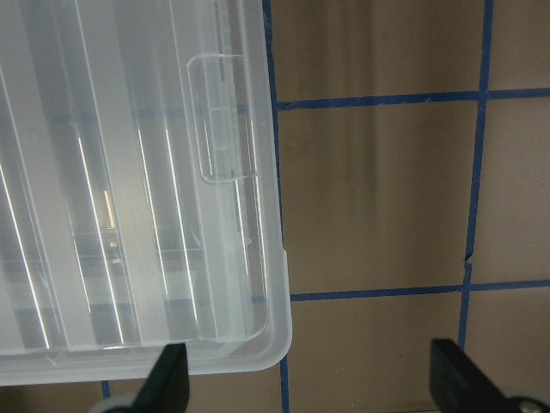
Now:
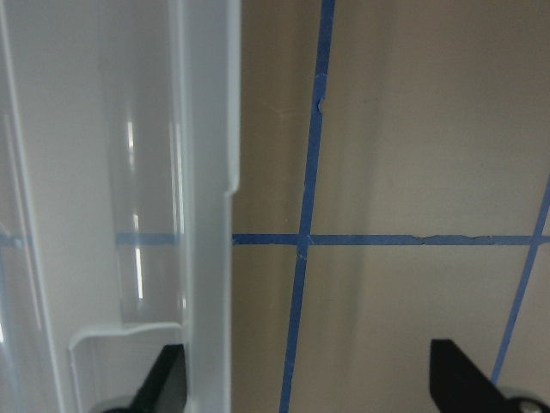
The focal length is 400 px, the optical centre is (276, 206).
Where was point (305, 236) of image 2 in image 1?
[484, 91]
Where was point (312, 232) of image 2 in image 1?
[489, 88]
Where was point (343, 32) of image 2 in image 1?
out of view
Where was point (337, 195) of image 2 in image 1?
[508, 55]
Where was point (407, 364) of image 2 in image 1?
out of view
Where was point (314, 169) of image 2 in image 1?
[490, 34]
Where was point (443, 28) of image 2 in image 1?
out of view
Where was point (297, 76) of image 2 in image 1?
out of view
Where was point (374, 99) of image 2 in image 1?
out of view
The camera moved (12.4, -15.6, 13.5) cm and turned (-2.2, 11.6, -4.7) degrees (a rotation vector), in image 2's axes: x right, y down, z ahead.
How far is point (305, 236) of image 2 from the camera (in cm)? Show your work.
In image 1: (484, 91)
Lens distortion: small
Corrected for the turn = (484, 91) rotated by (2.2, -11.6, 4.7) degrees = (400, 97)
Shift in y = 97 - 236 = -139 px
Pixels from centre = 97 - 206 = -109 px
Depth = (focal length * move down - pixels from centre * move ahead) / shift = (400 * (-15.6) - (-109) * 13.5) / (-139) = (-6240 - (-1471.5)) / (-139) = -4768.5 / (-139) = 34.3 cm
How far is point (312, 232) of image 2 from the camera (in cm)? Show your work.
In image 1: (489, 88)
Lens distortion: small
Corrected for the turn = (489, 88) rotated by (2.2, -11.6, 4.7) degrees = (404, 95)
Shift in y = 95 - 232 = -137 px
Pixels from centre = 95 - 206 = -111 px
Depth = (focal length * move down - pixels from centre * move ahead) / shift = (400 * (-15.6) - (-111) * 13.5) / (-137) = (-6240 - (-1498.5)) / (-137) = -4741.5 / (-137) = 34.6 cm
